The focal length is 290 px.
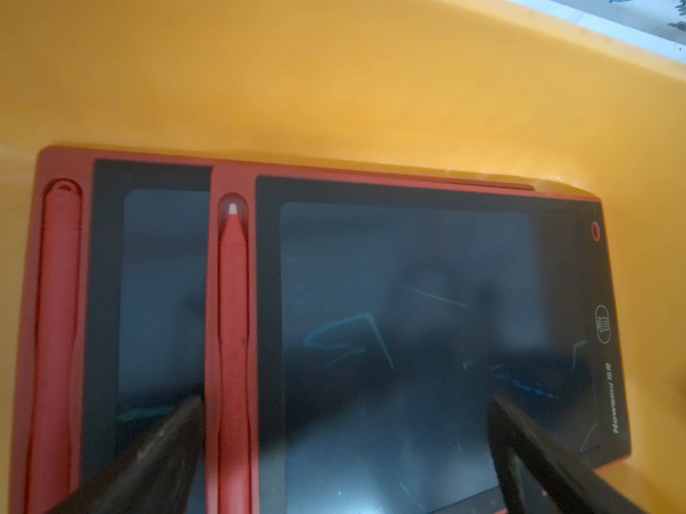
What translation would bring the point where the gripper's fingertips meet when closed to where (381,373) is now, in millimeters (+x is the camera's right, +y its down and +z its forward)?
(14, -4, 22)

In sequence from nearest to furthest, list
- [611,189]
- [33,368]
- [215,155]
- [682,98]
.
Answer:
[33,368] < [215,155] < [682,98] < [611,189]

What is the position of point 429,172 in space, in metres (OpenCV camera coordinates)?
(0.047, -0.043, 0.156)

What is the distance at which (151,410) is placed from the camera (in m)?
0.093

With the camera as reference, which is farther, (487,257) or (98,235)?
(487,257)

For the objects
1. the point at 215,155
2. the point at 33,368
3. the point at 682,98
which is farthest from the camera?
the point at 682,98

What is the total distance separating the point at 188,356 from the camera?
9.8 centimetres

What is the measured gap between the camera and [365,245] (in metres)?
0.123

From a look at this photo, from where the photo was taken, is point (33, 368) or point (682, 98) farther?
point (682, 98)

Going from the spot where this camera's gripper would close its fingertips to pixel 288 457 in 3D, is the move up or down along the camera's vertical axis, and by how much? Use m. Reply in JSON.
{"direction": "down", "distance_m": 0.018}

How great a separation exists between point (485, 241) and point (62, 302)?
16.8 cm

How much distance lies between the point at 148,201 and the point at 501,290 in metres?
0.157

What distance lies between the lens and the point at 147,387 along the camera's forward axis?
93mm

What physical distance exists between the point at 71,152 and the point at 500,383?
0.192 metres

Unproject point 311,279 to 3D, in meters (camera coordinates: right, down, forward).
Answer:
(-0.012, 0.008, 0.113)

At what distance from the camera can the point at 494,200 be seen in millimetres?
149

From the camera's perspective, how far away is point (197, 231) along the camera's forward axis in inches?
4.03

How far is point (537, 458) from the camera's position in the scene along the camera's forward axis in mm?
72

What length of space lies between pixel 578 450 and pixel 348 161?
0.186 meters

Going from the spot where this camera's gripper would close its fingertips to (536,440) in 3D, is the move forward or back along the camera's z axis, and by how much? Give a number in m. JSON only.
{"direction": "back", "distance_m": 0.023}

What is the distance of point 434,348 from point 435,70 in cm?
11.5

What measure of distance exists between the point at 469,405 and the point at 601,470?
11.2 centimetres

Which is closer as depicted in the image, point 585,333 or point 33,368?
point 33,368

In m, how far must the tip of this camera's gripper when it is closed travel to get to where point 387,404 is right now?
0.029

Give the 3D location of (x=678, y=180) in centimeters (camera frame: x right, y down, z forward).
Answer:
(19.3, -4.1, 16.1)

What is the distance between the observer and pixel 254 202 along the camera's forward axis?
0.109 meters

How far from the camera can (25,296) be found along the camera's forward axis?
88 mm
